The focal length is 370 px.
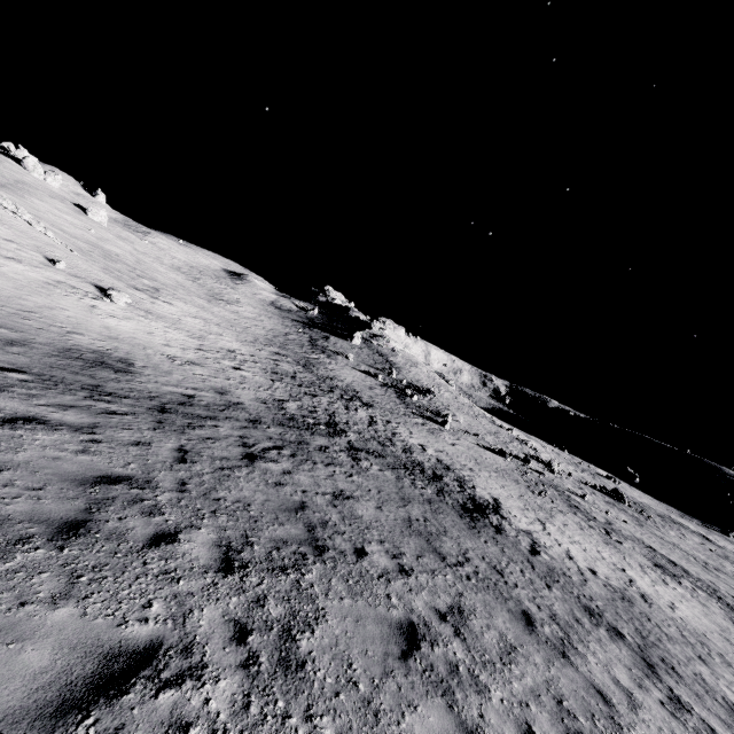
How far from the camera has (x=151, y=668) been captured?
3523 millimetres

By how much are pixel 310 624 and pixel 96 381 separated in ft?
37.6

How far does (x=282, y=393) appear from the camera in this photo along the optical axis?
2575 centimetres

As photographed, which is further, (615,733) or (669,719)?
(669,719)

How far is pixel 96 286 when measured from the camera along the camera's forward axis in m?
26.1

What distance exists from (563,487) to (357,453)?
3259 centimetres

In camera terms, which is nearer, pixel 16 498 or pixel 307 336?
pixel 16 498

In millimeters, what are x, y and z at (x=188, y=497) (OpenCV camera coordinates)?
(-3536, 2581, 7277)

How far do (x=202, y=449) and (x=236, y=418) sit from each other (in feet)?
17.9

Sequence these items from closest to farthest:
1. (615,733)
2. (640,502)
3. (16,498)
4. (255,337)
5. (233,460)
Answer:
(16,498)
(615,733)
(233,460)
(255,337)
(640,502)

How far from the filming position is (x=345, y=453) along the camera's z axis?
17.5 metres

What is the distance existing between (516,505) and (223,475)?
19.9 m

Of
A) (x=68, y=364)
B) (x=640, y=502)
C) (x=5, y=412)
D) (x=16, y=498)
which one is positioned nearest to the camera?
(x=16, y=498)

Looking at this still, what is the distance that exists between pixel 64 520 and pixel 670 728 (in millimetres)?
10845

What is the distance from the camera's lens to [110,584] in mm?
4270

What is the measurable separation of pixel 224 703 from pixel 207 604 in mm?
1338

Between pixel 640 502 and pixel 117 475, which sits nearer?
pixel 117 475

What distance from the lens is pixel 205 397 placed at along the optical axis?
17016 mm

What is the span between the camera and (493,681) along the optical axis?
569cm

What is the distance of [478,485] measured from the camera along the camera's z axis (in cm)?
2394

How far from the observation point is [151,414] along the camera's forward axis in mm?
11469

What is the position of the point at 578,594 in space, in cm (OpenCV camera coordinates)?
(693, 746, 1202)

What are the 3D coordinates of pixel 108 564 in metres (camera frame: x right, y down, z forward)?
(-3.22, 2.46, 4.57)
